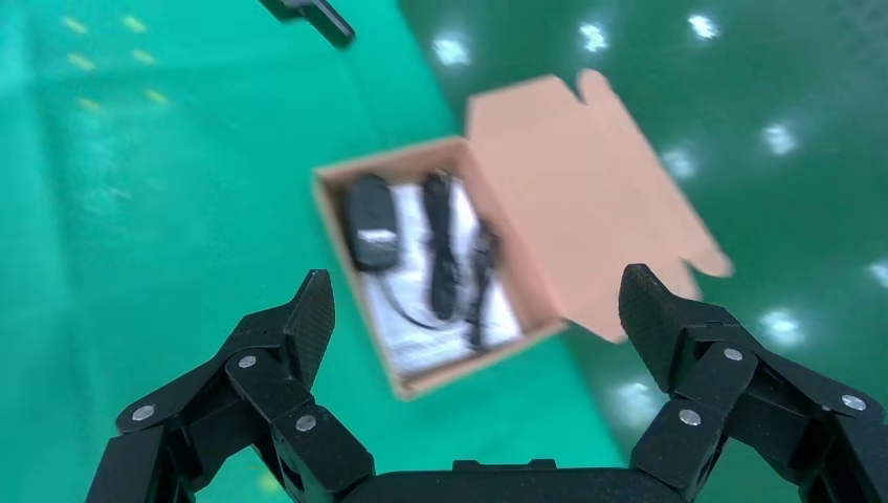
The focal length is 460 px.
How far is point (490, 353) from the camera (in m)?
0.47
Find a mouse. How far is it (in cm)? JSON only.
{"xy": [373, 221], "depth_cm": 47.0}
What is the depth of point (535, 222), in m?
0.52
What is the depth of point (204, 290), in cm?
44.0
